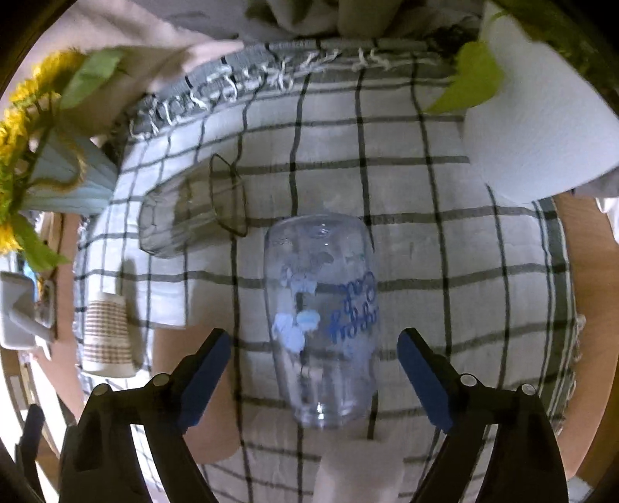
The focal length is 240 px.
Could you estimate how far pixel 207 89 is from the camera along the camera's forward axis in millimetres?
219

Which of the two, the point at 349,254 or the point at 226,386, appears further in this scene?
the point at 226,386

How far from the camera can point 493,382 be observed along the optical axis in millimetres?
141

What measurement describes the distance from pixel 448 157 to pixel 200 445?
312 millimetres

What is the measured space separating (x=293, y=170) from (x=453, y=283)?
0.545 feet

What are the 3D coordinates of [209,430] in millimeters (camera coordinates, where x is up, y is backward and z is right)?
(-119, -130, -74)

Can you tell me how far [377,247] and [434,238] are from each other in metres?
0.048

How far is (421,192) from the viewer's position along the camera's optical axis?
178mm

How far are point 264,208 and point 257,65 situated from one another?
0.188 m

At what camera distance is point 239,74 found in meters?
0.207

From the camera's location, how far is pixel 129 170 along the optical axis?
260 mm

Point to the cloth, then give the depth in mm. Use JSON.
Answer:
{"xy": [484, 271], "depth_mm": 159}

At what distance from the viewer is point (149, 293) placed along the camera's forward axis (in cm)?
21.7

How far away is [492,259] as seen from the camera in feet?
0.518

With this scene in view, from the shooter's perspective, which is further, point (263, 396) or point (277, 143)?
point (277, 143)

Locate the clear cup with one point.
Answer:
(323, 333)

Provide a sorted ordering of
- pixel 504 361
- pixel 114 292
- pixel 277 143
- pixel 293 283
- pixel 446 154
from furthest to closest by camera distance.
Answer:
pixel 114 292
pixel 277 143
pixel 446 154
pixel 504 361
pixel 293 283

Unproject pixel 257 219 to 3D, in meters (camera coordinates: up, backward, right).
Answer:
(0.040, -0.202, -0.048)

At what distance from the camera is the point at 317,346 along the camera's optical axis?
0.113 m
